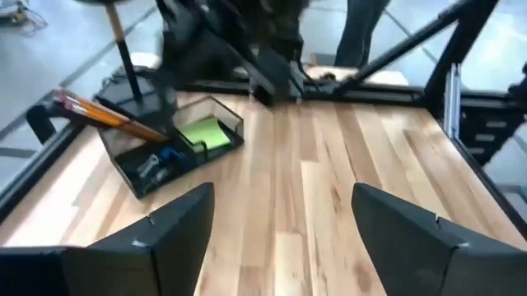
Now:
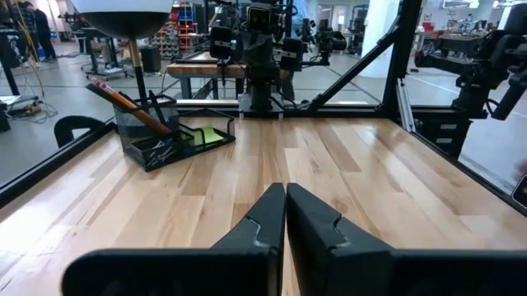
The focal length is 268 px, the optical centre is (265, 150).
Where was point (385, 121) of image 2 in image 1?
[423, 113]
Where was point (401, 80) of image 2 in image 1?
[456, 65]
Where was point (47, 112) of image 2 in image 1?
[35, 22]
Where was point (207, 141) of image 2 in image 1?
[209, 148]
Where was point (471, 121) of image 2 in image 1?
[524, 119]
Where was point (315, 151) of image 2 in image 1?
[338, 170]
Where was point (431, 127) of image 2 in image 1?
[476, 121]
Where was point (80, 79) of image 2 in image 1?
out of view
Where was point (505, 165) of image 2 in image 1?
out of view
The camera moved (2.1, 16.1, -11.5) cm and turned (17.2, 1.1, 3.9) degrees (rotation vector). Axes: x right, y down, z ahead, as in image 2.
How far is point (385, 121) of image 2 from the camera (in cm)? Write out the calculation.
Match in image 1: (423, 113)
Lens distortion: small
With the camera's turn undone = (423, 113) rotated by (-17.2, -1.1, -3.9) degrees = (416, 184)
Shift in y = 184 - 121 = 63 px
Pixels from centre = 184 - 150 = 34 px
Depth = (focal length * move down - pixels from centre * move ahead) / shift = (268 * 16.1 - 34 * (-11.5)) / 63 = (4314.8 - (-391)) / 63 = 4705.8 / 63 = 74.7 cm
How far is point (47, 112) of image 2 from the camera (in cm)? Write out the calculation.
Match in image 1: (35, 22)
Lens distortion: small
With the camera's turn undone = (35, 22) rotated by (-17.2, -1.1, -3.9) degrees = (40, 124)
Shift in y = 124 - 112 = 12 px
Pixels from centre = 124 - 150 = -26 px
Depth = (focal length * move down - pixels from centre * move ahead) / shift = (268 * 16.1 - (-26) * (-11.5)) / 12 = (4314.8 - 299) / 12 = 4015.8 / 12 = 334.7 cm
